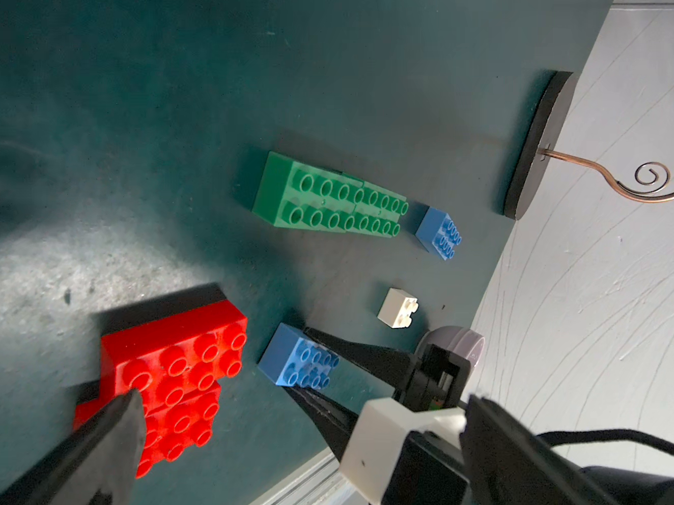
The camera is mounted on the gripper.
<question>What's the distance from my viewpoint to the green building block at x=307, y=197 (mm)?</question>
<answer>173</answer>
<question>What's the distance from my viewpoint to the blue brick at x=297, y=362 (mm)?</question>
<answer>228</answer>
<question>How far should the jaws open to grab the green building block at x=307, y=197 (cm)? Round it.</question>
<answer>3</answer>
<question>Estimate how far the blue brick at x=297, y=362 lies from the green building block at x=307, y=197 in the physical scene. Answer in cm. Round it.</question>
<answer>11</answer>
